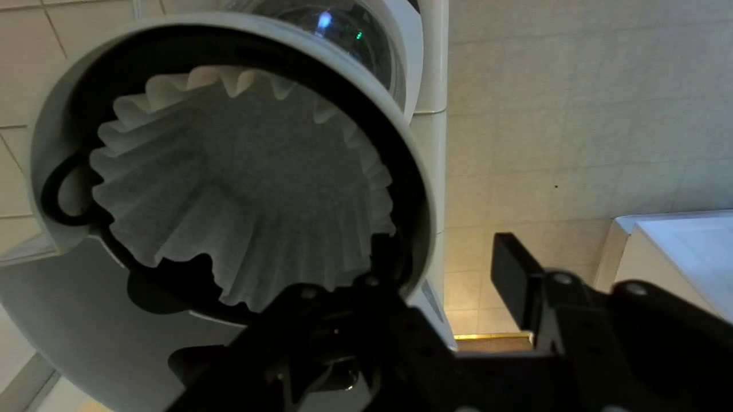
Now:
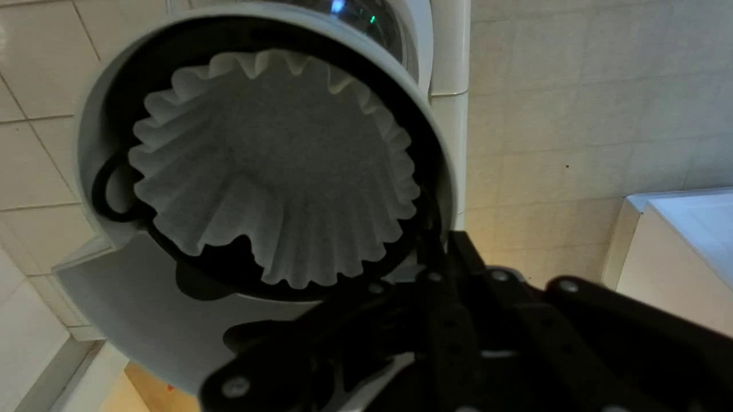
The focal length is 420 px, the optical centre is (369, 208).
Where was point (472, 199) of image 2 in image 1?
[461, 218]
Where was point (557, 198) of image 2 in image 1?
[546, 218]
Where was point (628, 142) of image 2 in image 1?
[616, 163]
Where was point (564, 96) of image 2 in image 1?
[553, 117]
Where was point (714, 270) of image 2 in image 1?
[701, 294]
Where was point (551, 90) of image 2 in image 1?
[540, 111]
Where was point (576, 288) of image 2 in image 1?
on the gripper
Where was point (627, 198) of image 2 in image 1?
[616, 219]
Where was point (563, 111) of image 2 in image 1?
[552, 131]
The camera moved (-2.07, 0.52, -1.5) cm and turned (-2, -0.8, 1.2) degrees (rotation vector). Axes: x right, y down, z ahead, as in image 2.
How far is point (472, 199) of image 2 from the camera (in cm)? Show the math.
Match in image 1: (461, 218)
Lens distortion: small
Corrected for the turn = (461, 218) rotated by (2, 0.8, -1.2) degrees = (467, 201)
Parallax in x = 467 - 472 = -5 px, too small to triangulate
Depth ≈ 161.2 cm
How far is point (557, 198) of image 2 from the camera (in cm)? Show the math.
Match in image 1: (546, 218)
Lens distortion: small
Corrected for the turn = (546, 218) rotated by (2, 0.8, -1.2) degrees = (553, 200)
Parallax in x = 553 - 557 = -4 px, too small to triangulate
Depth ≈ 158.9 cm
